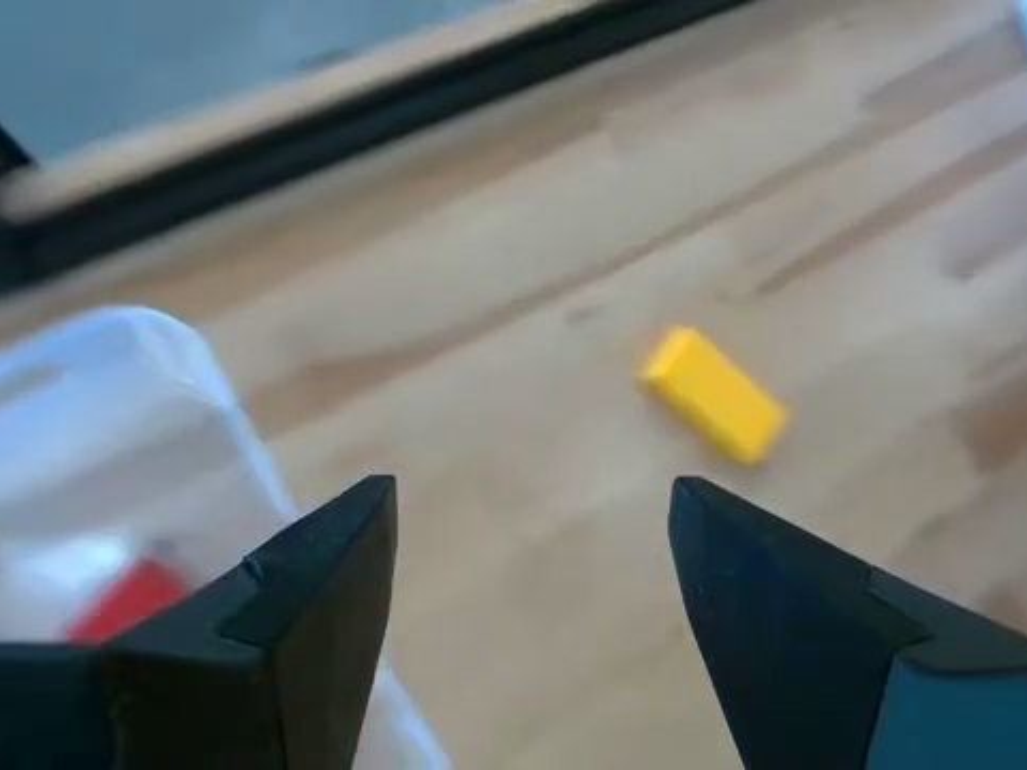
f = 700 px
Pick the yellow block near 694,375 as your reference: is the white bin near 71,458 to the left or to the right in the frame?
left
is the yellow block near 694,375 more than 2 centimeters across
Yes
